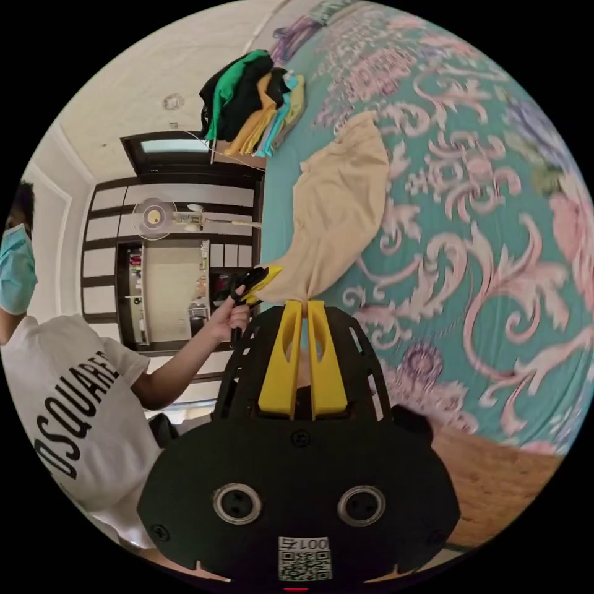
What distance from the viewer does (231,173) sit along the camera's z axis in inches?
80.50

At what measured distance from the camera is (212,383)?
2.35 m

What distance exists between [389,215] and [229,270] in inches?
94.66

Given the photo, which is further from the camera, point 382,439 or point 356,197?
point 356,197

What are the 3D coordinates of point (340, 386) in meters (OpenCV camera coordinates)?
(0.017, 0.034, 0.066)

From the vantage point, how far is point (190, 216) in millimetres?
1502

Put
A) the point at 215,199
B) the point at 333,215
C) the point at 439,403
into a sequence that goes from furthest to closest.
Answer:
1. the point at 215,199
2. the point at 333,215
3. the point at 439,403

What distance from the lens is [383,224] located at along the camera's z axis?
198 millimetres

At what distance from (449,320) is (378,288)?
0.317ft

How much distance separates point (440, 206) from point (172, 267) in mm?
2916

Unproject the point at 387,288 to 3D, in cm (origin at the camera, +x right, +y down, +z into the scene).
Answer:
(10.8, -2.0, 19.7)

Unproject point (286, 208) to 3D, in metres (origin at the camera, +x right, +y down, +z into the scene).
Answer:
(-0.034, -0.272, 0.452)

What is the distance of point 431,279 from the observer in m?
0.15

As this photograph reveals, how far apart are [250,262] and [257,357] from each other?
2.53 metres

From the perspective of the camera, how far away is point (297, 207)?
358mm

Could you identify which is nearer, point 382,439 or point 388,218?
point 382,439

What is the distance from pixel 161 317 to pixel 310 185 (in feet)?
9.30

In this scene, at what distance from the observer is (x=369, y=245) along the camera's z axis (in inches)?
8.69

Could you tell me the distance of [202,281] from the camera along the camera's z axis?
2398mm

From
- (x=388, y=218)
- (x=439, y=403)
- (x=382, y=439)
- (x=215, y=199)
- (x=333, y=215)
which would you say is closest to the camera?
(x=382, y=439)

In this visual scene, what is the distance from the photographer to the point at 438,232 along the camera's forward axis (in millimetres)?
137

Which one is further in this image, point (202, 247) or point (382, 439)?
point (202, 247)

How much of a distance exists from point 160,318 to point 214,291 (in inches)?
39.18
